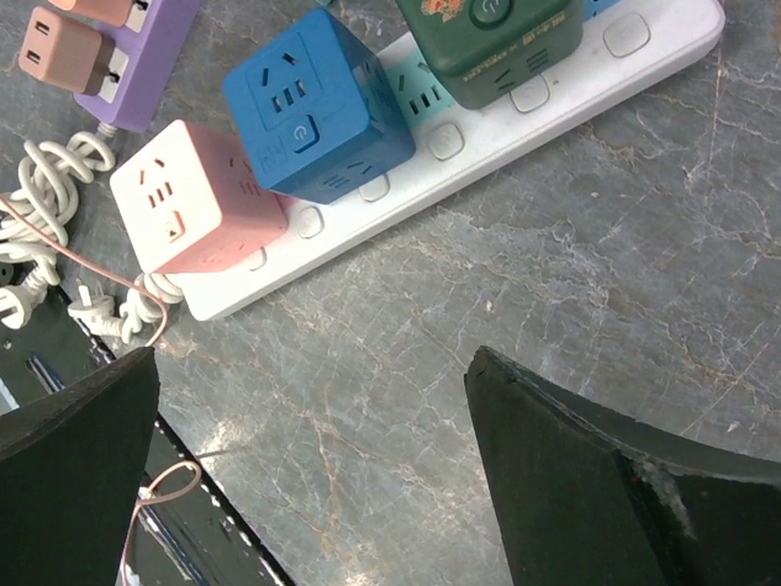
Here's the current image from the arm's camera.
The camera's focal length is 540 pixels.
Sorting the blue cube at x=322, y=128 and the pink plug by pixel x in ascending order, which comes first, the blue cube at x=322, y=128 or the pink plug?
The pink plug
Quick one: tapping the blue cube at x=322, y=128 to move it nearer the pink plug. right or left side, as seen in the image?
Right
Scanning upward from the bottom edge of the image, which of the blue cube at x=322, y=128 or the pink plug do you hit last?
The blue cube
